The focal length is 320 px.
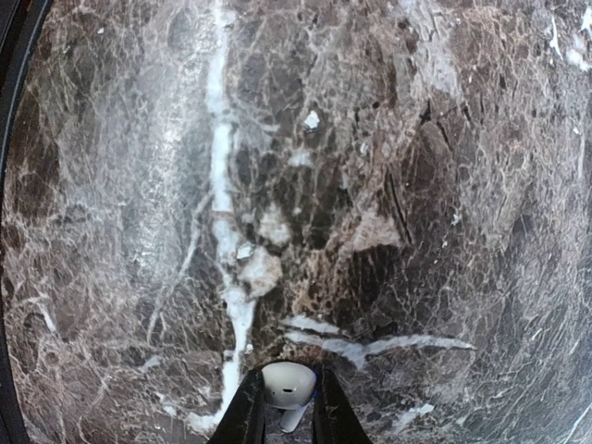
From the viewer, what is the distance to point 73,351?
0.305 feet

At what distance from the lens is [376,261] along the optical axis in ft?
0.296

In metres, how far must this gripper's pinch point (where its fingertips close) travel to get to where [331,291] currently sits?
0.034

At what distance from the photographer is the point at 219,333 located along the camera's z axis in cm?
9.3

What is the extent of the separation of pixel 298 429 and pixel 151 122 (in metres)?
0.113

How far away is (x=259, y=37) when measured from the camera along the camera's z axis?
0.077 m

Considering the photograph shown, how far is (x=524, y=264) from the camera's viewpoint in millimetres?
93

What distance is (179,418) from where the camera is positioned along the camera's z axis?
99 mm

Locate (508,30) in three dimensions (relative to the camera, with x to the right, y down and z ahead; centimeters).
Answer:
(7.7, -6.7, 7.8)

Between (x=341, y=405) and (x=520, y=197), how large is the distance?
8.8 cm

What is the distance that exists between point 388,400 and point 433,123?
0.096 metres

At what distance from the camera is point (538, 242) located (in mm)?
92

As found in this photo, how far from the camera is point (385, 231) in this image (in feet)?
0.291

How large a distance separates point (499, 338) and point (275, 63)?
0.125 m

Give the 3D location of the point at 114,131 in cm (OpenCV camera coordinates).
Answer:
(-5.0, -2.6, 8.0)

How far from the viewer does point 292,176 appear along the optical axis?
0.278ft

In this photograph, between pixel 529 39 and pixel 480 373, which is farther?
pixel 480 373

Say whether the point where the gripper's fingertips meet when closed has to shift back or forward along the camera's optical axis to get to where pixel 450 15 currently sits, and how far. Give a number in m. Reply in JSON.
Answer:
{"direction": "back", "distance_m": 0.017}

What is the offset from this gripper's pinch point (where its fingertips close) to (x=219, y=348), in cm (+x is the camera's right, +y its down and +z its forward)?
(-2.2, -1.2, 0.0)

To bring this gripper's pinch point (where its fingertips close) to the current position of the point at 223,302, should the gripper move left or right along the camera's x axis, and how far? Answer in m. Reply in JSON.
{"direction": "left", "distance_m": 0.019}

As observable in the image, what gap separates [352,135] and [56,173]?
0.299 ft

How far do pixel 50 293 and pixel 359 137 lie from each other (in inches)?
4.49

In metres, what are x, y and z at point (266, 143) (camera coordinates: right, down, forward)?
(-0.005, -0.021, 0.083)
